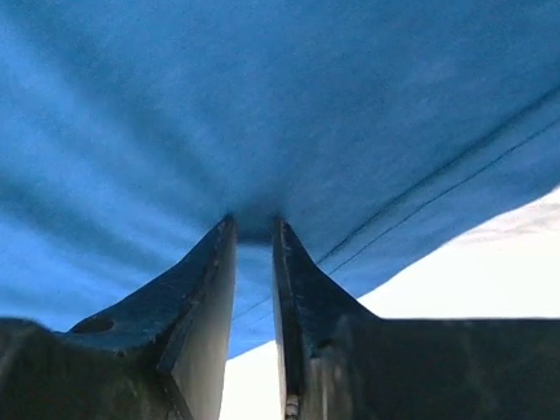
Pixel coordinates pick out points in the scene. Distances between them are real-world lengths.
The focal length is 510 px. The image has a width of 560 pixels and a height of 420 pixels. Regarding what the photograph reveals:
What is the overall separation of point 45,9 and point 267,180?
0.217ft

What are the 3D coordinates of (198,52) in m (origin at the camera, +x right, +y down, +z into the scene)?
(-0.017, -0.034, 0.105)

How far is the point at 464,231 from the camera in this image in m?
0.148

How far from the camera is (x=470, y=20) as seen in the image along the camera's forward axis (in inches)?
3.79

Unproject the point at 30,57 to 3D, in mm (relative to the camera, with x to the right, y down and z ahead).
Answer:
(-55, -34, 108)

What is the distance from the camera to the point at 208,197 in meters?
0.143

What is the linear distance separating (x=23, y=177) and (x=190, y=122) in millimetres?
56

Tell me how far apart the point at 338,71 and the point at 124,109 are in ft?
0.167

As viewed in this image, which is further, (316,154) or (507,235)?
(507,235)

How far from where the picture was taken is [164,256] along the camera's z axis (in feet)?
0.561

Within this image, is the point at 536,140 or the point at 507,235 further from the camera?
the point at 507,235

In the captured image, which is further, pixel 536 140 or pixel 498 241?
pixel 498 241

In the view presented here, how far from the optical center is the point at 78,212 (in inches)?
6.01

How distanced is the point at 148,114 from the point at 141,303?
0.166 ft

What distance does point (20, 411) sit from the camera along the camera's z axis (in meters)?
0.033

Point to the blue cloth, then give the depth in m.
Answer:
[234,31], 0.101 m

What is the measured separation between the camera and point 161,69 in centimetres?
10.9

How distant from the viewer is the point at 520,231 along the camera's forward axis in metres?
0.149
